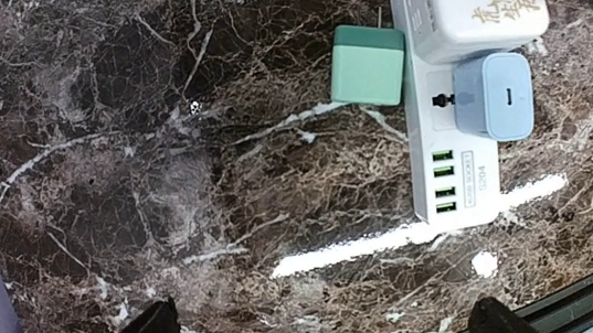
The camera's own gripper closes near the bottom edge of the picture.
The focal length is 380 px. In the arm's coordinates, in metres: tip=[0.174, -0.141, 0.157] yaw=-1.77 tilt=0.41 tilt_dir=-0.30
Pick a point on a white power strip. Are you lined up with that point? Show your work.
White power strip: pixel (458, 10)
Going straight down, the gripper lands at: (318, 206)
Offset right in the image ≈ 0.060 m
Offset up in the image ≈ 0.101 m
Image right, in the arm's axes = (cos(yaw), sin(yaw)) = (cos(-1.77), sin(-1.77)) = (-0.198, -0.980)
Image up, in the arm's axes = (-sin(yaw), cos(yaw)) = (0.980, -0.198)
Move = offset right × image right + offset up × image up = 0.060 × (-0.198, -0.980) + 0.101 × (0.980, -0.198) = (0.087, -0.079) m
Goal = tip + move = (0.174, -0.141) + (0.087, -0.079) = (0.261, -0.220) m
Distance to move = √(0.087² + (-0.079)²) = 0.118 m
Lined up (within 0.02 m)? 0.118 ≥ 0.02, so no
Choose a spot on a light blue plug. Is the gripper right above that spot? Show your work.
Light blue plug: pixel (493, 84)
Going straight down, the gripper lands at: (318, 206)
Offset right in the image ≈ 0.083 m
Offset up in the image ≈ 0.070 m
Image right, in the arm's axes = (cos(yaw), sin(yaw)) = (cos(-1.77), sin(-1.77)) = (-0.198, -0.980)
Image up, in the arm's axes = (-sin(yaw), cos(yaw)) = (0.980, -0.198)
Move = offset right × image right + offset up × image up = 0.083 × (-0.198, -0.980) + 0.070 × (0.980, -0.198) = (0.052, -0.095) m
Goal = tip + move = (0.174, -0.141) + (0.052, -0.095) = (0.226, -0.236) m
Distance to move = √(0.052² + (-0.095)²) = 0.108 m
Lined up (within 0.02 m)? 0.108 ≥ 0.02, so no
